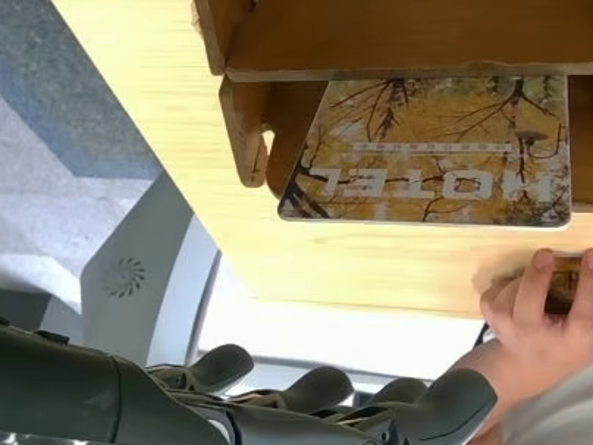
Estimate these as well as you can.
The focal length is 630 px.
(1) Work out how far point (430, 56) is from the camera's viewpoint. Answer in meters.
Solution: 0.150 meters.
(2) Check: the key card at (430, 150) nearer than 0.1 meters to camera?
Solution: No.
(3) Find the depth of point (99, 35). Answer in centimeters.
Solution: 34.9 centimeters.
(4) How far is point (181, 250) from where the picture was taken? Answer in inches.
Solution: 55.1 inches.
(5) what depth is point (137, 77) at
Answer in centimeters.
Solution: 37.4 centimeters.
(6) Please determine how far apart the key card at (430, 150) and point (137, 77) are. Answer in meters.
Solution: 0.279 meters.
